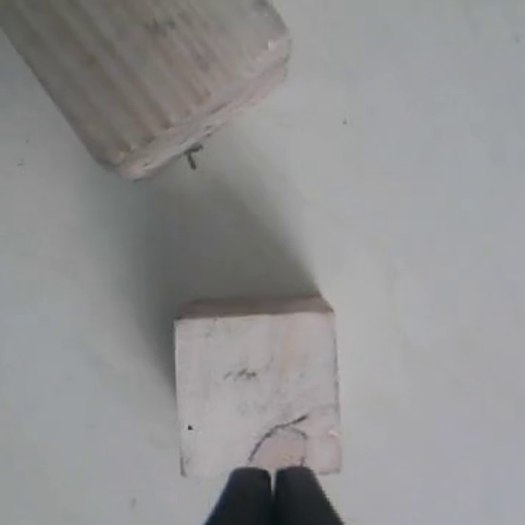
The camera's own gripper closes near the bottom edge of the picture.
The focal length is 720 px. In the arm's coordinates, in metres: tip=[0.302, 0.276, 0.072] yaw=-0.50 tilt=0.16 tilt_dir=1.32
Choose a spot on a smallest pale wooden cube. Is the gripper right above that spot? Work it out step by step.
Smallest pale wooden cube: pixel (257, 360)
Going straight down, the gripper lands at: (272, 413)
Error right in the picture ≈ -0.004 m
Error up in the picture ≈ 0.012 m
Picture right, in the arm's axes = (cos(yaw), sin(yaw)) = (cos(-0.50), sin(-0.50)) = (0.878, -0.479)
Picture up, in the arm's axes = (-sin(yaw), cos(yaw)) = (0.479, 0.878)
Move = error right · picture right + error up · picture up = -0.004 · (0.878, -0.479) + 0.012 · (0.479, 0.878) = (0.002, 0.012) m
Goal = tip + move = (0.302, 0.276) + (0.002, 0.012) = (0.304, 0.288) m
Distance to move = √(0.002² + 0.012²) = 0.012 m
Lined up (within 0.02 m)? 0.012 < 0.02, so yes
